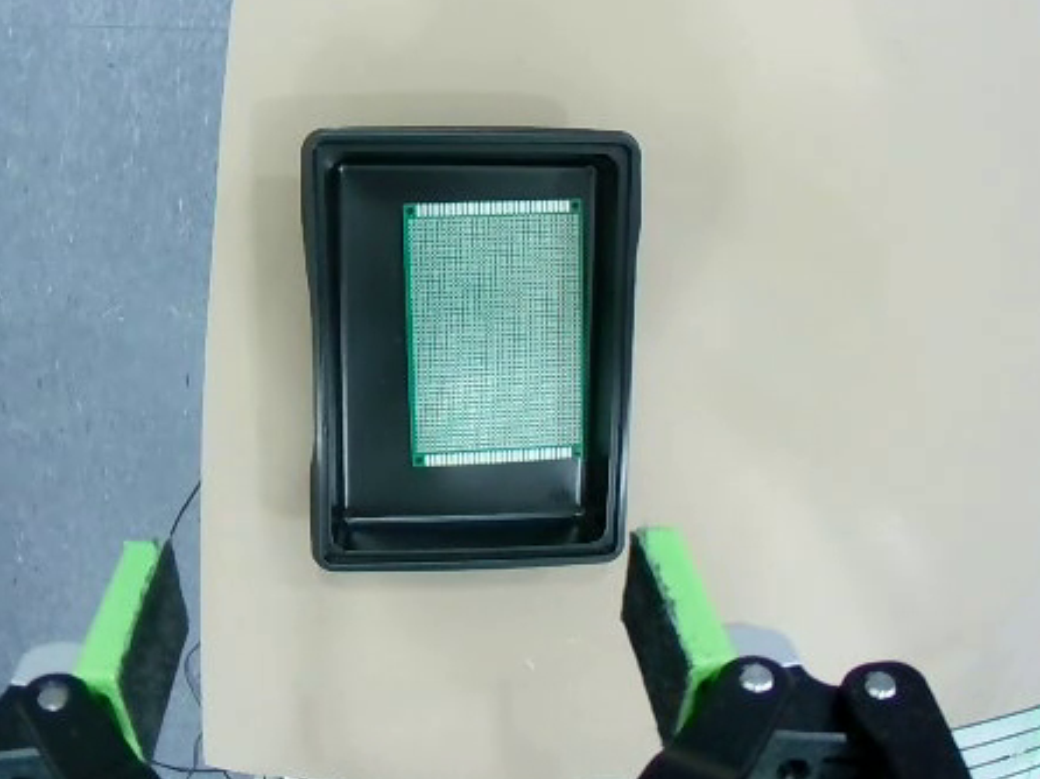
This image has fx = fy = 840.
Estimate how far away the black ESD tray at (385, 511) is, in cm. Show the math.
True size: about 18.7 cm
Opposite edges: (471, 129), (471, 565)
Size in the image = 565 - 129 = 436 px
Depth = focal length * true size / size in the image = 840 * 18.7 / 436 = 36.0 cm
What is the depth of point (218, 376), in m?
0.373
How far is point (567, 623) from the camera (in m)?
0.398
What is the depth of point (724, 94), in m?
0.365
